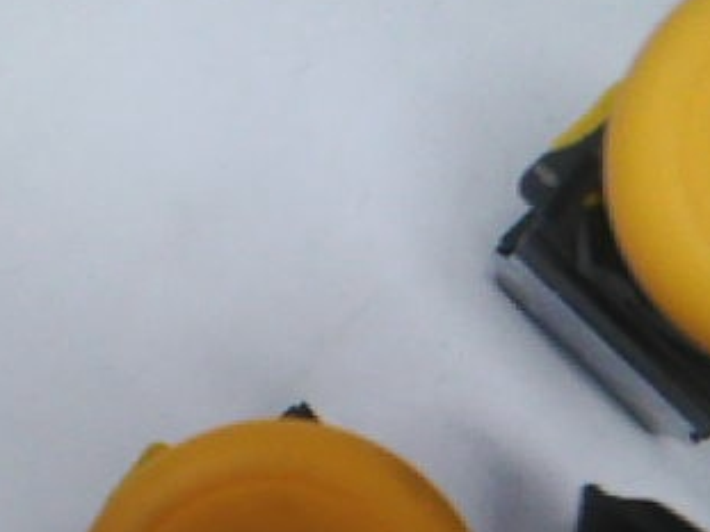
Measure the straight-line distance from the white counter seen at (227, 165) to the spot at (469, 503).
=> 0.063 meters.
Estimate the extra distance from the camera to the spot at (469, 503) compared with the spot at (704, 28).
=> 0.067 meters.
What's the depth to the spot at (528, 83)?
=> 0.175 meters.
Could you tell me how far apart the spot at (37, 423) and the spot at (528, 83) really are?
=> 0.091 meters.
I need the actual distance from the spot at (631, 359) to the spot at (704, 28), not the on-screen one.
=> 0.054 meters.
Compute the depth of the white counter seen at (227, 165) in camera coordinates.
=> 0.174 meters.
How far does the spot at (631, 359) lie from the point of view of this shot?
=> 0.141 meters.
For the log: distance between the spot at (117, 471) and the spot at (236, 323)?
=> 0.029 meters.
